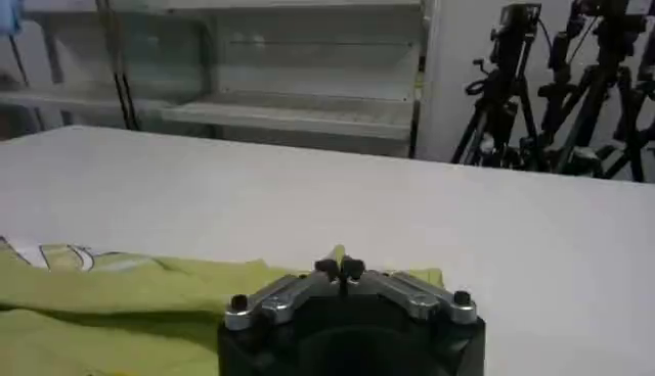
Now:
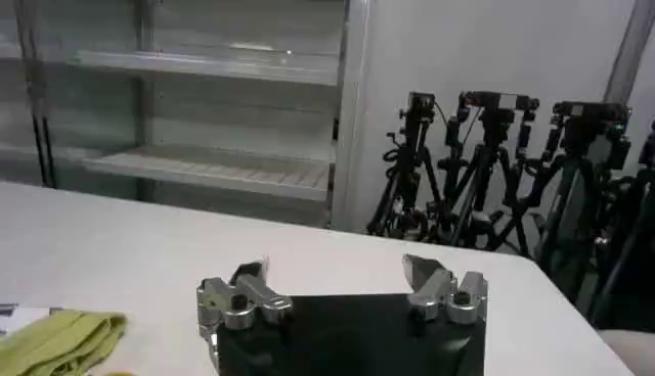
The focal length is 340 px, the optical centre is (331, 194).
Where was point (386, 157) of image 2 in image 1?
[470, 90]
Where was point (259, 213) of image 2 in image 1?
hidden
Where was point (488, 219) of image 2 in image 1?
[595, 156]
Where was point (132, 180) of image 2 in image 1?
[204, 131]
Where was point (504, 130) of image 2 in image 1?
[630, 42]
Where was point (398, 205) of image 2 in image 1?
[485, 143]
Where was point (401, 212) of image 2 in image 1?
[492, 149]
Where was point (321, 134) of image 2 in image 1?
[397, 70]
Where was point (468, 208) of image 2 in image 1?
[571, 144]
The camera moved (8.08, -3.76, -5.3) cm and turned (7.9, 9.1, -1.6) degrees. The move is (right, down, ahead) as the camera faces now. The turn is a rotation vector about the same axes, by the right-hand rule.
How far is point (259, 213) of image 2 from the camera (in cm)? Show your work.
Match in image 1: hidden, so can't triangulate
Depth by eye: about 152.1 cm
